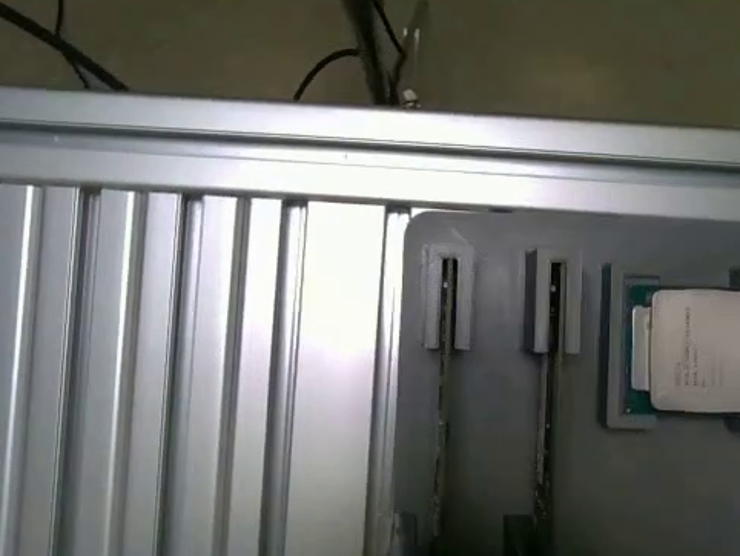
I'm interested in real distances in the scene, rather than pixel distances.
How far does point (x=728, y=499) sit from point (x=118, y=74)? 118.1 centimetres.
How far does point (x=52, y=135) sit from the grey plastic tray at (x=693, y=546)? 29.0 centimetres.
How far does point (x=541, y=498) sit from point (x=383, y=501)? 6.0 centimetres.
